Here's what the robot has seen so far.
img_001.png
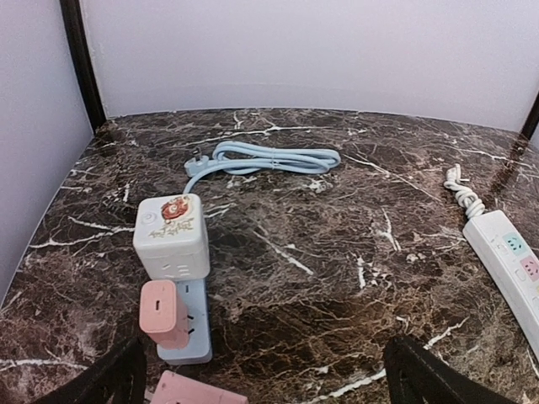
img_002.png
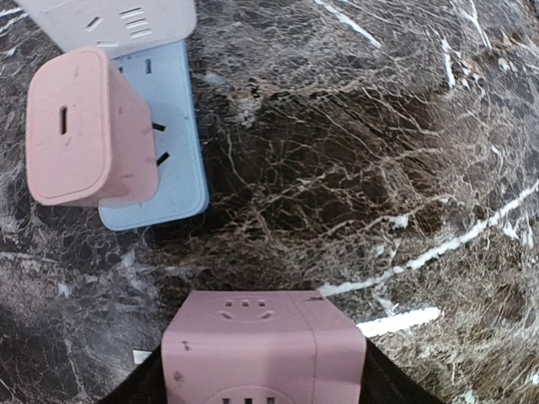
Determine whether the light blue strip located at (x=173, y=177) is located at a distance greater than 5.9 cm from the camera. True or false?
True.

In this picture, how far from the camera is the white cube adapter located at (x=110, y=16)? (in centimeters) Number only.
7

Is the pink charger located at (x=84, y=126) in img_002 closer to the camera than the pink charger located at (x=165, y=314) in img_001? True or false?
True.

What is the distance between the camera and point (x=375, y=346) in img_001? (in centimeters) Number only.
23

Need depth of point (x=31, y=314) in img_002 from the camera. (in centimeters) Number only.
12

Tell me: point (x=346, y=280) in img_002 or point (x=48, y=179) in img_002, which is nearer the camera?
point (x=48, y=179) in img_002

